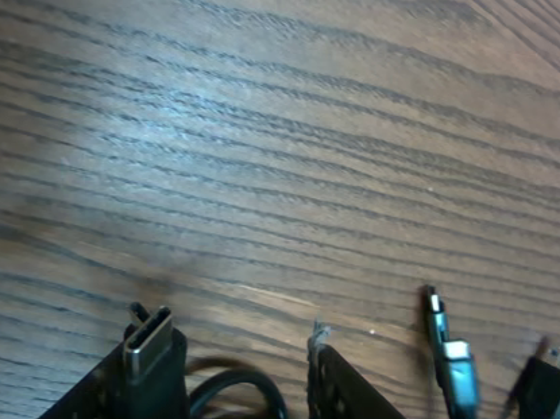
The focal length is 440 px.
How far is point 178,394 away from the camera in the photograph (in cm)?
10.1

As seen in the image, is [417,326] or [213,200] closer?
[213,200]

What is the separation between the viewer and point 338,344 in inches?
6.55

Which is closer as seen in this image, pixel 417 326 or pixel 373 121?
pixel 373 121

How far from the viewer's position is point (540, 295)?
8.59 inches

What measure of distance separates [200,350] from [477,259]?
0.122 metres

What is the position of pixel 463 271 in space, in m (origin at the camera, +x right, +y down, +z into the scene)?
(0.075, 0.026, 0.190)

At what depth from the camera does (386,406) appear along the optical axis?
6.8cm

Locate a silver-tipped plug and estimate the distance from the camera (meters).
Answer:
(447, 349), 0.190 meters

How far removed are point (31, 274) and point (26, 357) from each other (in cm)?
2.4

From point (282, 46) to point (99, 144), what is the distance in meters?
0.062

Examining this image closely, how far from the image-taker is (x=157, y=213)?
0.409 ft

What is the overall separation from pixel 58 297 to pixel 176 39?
78 mm

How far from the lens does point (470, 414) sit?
0.202m

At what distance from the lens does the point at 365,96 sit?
15.0 cm

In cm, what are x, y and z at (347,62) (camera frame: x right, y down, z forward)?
(2.1, -4.8, 14.4)

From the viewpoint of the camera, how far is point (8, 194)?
0.346 ft

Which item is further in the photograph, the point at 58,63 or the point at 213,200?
the point at 213,200
